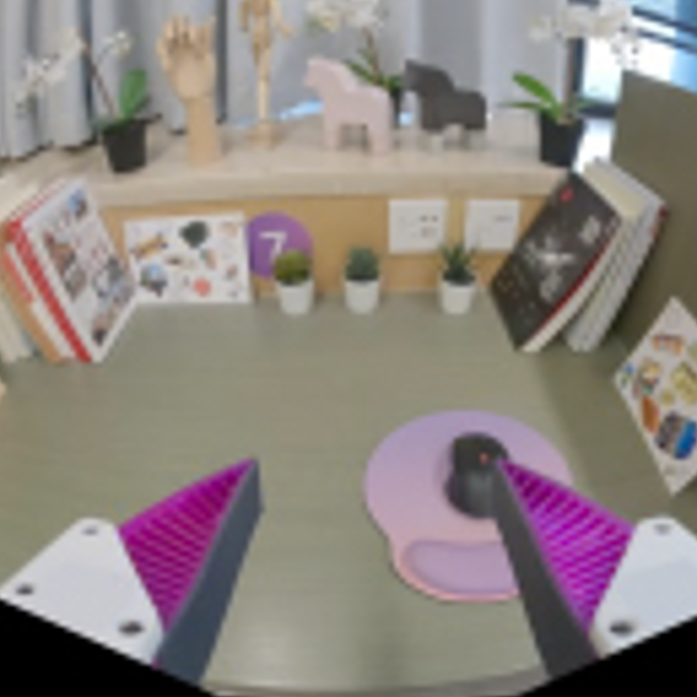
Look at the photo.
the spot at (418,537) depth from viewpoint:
0.442m.
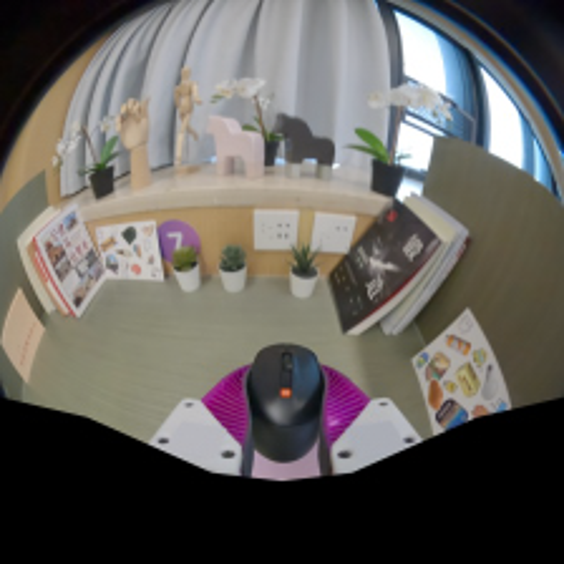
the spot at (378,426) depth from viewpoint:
0.071m.
